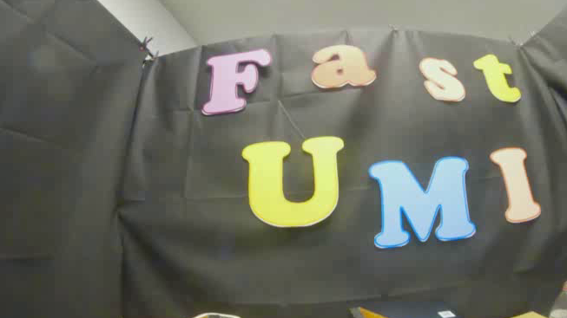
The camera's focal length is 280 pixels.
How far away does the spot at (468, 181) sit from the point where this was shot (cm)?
I'd estimate 83.1 centimeters.
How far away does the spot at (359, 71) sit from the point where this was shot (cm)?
I'd estimate 110.4 centimeters.
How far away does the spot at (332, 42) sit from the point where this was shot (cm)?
I'd estimate 122.2 centimeters.
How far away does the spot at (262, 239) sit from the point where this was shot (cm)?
I'd estimate 87.0 centimeters.
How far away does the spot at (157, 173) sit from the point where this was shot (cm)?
I'd estimate 102.5 centimeters.
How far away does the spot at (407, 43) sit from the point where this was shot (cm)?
I'd estimate 114.8 centimeters.
